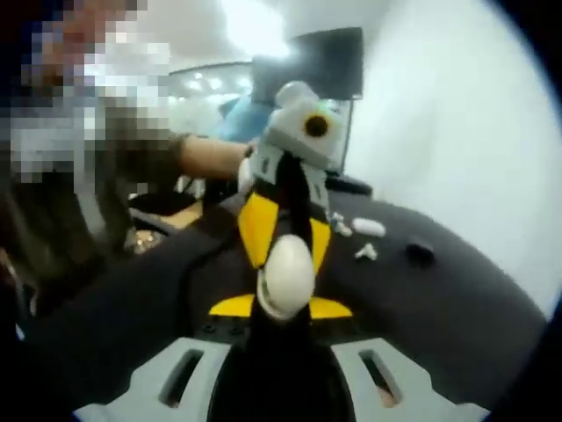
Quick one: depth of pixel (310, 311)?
87 mm

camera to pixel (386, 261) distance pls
215 mm

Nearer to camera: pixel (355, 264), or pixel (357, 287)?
Pixel (357, 287)

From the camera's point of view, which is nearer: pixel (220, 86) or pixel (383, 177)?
Pixel (383, 177)

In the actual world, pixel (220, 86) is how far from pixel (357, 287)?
2901 mm

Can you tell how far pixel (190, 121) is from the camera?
2289 mm

